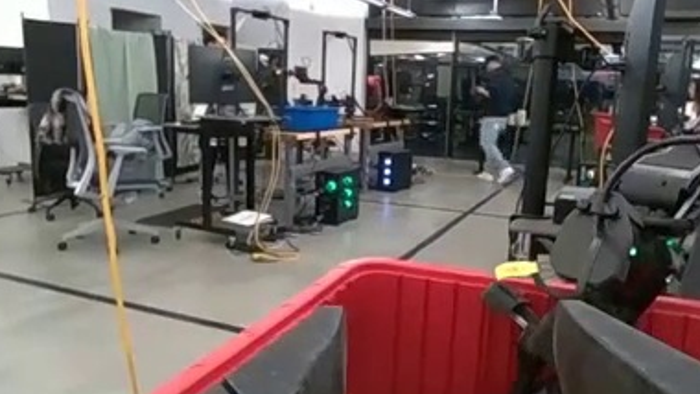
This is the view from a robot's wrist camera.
Input: Looking at this photo, is pixel 70,78 farther from the camera than pixel 129,317?
Output: yes
Input: Can you measure pixel 207,308 to pixel 288,185? Report lengths in m.
Output: 1.80 m
Input: Judging by depth only, is pixel 87,385 nearer to the viewer than pixel 225,369?
Output: no
Input: please estimate depth for pixel 207,308
Report lengths in m.
Output: 3.32 m
Input: I want to know how far pixel 225,369 is from pixel 87,385. Report lengths in m.
Output: 2.37 m
Input: Please report the distance between the lens and pixel 288,185. Report lengths in m.
Output: 4.95 m
